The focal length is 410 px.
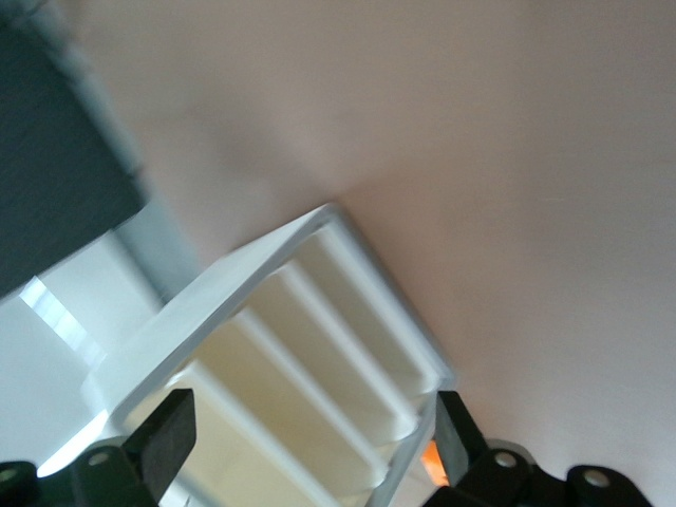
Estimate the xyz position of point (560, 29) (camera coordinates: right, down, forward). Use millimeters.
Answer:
(127, -132, 235)

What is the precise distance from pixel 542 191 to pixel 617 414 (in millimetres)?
252

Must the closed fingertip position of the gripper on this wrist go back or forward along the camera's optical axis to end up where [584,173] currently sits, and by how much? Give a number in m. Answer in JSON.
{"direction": "forward", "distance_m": 0.112}

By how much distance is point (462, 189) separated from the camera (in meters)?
0.346

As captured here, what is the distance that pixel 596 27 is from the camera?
22.5 centimetres

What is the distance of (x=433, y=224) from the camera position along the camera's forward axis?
0.391 m

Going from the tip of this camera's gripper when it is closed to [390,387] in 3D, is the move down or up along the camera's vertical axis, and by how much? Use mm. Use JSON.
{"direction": "down", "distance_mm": 83}

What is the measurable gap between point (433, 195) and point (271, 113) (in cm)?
19.7

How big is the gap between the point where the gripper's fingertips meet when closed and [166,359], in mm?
211

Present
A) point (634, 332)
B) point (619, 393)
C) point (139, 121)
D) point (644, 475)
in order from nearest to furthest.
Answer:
point (634, 332), point (619, 393), point (644, 475), point (139, 121)

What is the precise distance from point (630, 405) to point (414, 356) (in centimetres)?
22.3

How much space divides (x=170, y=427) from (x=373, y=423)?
1.248 ft

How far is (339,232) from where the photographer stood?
1.484ft

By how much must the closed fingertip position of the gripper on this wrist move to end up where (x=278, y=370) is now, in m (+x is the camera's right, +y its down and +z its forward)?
(-0.051, 0.048, 0.237)

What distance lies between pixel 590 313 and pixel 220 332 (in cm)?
32.2

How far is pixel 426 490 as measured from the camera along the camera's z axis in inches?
34.27

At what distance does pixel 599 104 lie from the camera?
0.806ft

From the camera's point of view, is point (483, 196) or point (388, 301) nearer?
point (483, 196)

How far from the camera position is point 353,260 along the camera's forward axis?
0.462m

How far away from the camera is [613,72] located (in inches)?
9.14

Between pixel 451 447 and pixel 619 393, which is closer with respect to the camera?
pixel 451 447

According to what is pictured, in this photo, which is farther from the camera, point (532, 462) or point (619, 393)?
point (619, 393)

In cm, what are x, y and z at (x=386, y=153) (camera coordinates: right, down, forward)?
(4.1, -9.5, 37.4)

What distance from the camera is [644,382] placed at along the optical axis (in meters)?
0.352

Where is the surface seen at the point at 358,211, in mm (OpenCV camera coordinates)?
(19, -51, 449)

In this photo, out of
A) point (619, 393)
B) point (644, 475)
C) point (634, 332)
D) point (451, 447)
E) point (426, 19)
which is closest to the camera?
point (451, 447)

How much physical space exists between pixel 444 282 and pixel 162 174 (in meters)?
0.531
